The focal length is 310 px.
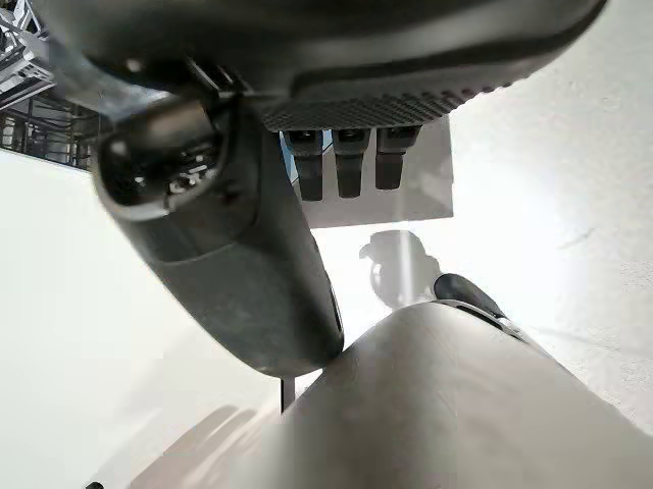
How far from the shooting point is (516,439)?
71 millimetres

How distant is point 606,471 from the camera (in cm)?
6.5

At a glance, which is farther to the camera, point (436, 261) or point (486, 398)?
point (436, 261)

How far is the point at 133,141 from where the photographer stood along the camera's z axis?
1.99 inches

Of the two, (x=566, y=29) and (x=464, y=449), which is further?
(x=464, y=449)

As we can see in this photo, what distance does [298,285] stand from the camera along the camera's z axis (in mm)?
65

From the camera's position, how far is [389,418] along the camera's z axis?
0.076m

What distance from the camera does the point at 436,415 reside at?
0.076m

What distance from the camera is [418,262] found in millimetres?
578

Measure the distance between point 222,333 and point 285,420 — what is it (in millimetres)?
42

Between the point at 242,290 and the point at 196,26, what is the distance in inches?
1.66

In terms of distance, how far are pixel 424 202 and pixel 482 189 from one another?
97mm

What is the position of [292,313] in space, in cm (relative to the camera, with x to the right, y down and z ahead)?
(-0.8, 1.3, 6.9)

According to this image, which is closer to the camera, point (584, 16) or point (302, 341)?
point (584, 16)

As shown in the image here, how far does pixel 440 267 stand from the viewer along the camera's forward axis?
0.562 meters

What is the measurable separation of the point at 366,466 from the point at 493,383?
4.5 cm

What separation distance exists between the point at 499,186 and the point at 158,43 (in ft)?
1.925

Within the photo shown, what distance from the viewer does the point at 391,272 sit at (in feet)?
1.971

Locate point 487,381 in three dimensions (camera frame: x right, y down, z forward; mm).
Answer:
(46, 36, 88)

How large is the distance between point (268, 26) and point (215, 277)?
0.040 m

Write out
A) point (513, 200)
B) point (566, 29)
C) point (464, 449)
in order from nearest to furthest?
1. point (566, 29)
2. point (464, 449)
3. point (513, 200)

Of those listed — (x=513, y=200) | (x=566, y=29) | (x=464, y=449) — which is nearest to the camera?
(x=566, y=29)

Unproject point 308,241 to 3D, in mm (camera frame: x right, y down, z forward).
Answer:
(-4, -3, 68)
